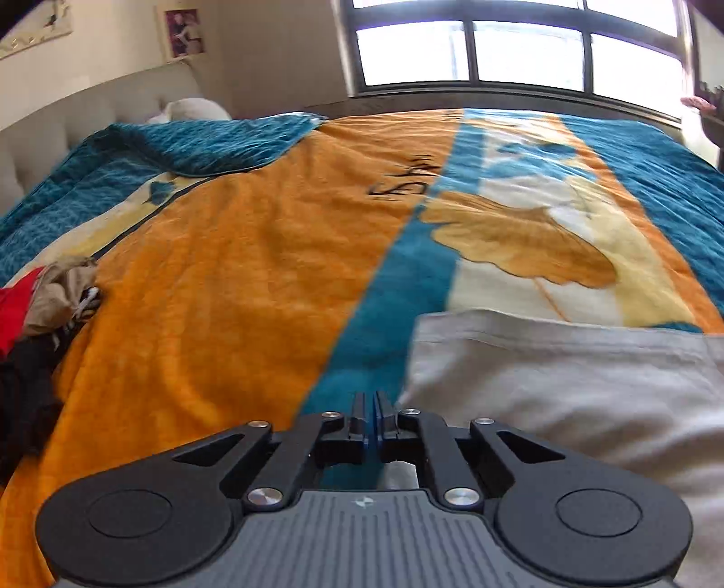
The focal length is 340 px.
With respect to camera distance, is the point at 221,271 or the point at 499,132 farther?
the point at 499,132

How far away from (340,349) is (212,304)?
6.22 inches

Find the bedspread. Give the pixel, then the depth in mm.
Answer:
(235, 281), 329 mm

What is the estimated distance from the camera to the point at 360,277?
28.1 cm

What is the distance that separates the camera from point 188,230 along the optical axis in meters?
0.51

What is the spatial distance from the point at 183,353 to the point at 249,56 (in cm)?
224.0

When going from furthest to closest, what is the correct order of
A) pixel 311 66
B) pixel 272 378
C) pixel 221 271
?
pixel 311 66 > pixel 221 271 > pixel 272 378

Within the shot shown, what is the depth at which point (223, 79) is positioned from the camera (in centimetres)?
166.0

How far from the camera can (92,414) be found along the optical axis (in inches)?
7.96

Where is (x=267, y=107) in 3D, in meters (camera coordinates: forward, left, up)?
(1.802, 0.639, 1.364)

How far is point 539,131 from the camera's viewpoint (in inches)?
26.78

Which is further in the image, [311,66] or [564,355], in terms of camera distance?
[311,66]

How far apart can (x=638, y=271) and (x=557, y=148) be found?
49.1cm

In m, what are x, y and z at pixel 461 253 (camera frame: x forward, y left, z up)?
(0.282, -0.083, 0.057)

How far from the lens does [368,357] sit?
0.21 meters

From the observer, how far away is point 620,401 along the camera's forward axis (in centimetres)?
14.2

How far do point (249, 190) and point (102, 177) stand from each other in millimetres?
640

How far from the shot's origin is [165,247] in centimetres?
46.9
